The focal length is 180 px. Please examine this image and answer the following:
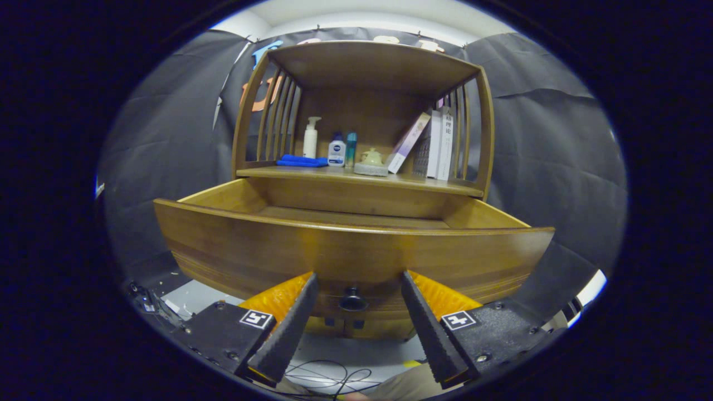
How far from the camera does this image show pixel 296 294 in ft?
0.341

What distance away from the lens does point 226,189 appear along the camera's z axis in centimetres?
26.6

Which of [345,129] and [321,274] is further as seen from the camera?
[345,129]

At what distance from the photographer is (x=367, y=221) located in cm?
43.1

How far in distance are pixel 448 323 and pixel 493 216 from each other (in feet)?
0.962

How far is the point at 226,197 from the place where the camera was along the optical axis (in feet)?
0.881

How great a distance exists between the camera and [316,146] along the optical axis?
0.632 metres

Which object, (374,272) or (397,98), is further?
(397,98)

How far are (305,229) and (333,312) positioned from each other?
0.351ft

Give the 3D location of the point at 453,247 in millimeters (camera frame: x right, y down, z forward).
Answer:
(77, 38, 134)

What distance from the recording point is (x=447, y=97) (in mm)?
468

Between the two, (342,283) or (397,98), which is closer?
(342,283)

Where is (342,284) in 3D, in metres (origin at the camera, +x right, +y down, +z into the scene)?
(-0.016, 0.075, 0.142)

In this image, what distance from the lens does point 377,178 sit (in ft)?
1.080

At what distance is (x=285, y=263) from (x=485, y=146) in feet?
1.444

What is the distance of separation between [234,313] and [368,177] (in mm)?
305

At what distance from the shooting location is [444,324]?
0.064m

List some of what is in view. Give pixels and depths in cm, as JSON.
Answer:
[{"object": "folded blue cloth", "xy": [302, 161], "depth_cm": 51.0}, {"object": "pale teapot", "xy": [372, 161], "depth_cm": 37.9}, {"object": "teal tube", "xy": [351, 147], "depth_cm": 60.3}, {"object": "white pump bottle", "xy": [311, 137], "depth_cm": 54.7}, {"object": "small dark knob", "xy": [352, 301], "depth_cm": 13.0}, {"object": "wooden drawer", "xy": [351, 250], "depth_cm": 13.2}]
